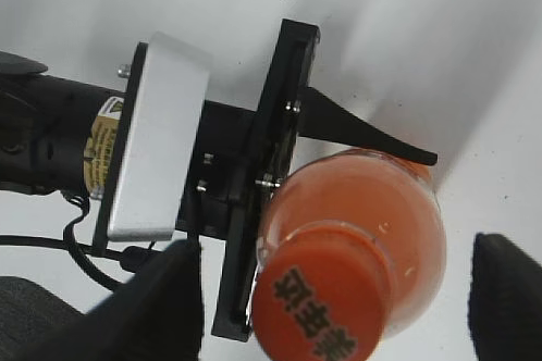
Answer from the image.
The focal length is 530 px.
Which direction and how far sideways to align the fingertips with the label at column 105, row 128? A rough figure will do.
left by 4in
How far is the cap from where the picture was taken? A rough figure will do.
approximately 4in
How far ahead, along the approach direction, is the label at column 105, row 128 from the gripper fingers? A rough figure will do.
approximately 5in
